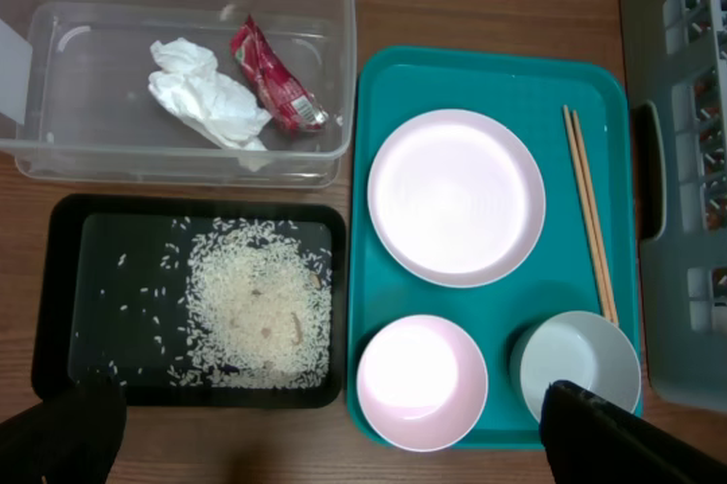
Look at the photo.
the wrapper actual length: 4.9 inches
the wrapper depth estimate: 17.3 inches
